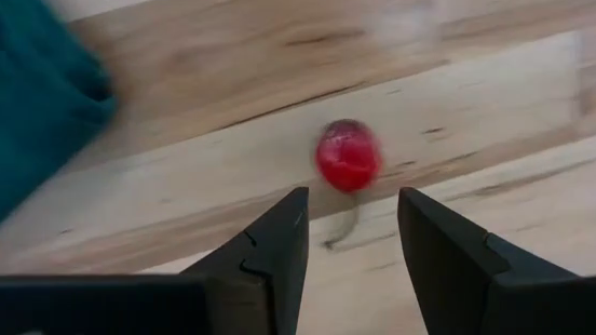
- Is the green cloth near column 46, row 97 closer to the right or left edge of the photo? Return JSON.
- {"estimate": "left"}
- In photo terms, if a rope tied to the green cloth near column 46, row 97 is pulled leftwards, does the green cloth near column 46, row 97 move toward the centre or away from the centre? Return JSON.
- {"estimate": "away from the centre"}
